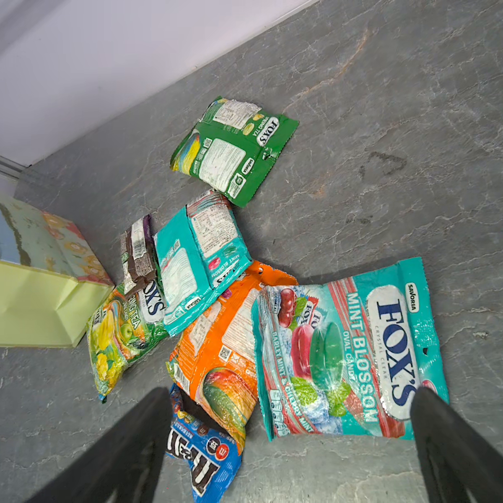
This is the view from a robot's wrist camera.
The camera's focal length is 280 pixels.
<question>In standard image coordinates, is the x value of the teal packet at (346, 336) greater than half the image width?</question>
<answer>Yes</answer>
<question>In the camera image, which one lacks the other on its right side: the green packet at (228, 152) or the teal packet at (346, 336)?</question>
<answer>The teal packet</answer>
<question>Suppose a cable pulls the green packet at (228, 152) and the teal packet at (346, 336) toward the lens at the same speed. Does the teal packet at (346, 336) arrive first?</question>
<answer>Yes</answer>
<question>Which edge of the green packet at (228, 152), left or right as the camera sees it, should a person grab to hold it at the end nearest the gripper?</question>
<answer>Right</answer>
